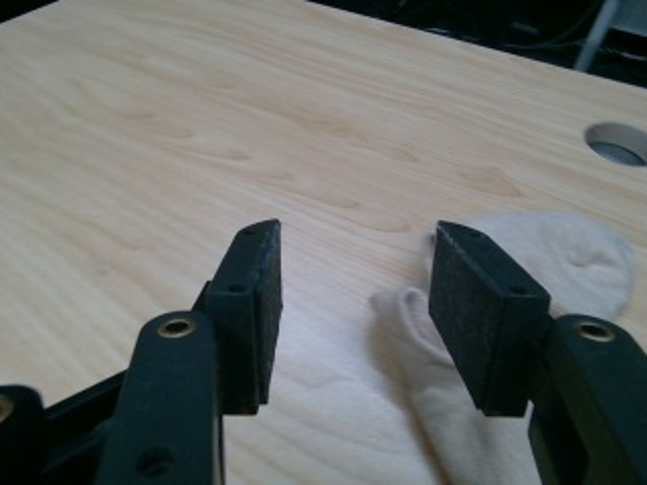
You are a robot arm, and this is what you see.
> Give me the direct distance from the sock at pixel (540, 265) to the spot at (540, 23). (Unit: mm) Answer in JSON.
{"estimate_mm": 1845}
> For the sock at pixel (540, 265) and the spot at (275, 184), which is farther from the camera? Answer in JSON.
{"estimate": "spot at (275, 184)"}
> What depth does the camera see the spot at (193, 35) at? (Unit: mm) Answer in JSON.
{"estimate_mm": 403}
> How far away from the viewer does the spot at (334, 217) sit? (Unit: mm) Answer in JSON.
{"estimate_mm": 253}
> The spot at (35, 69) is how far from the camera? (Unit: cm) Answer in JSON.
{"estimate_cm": 36.6}
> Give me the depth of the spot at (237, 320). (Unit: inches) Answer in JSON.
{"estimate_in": 2.9}
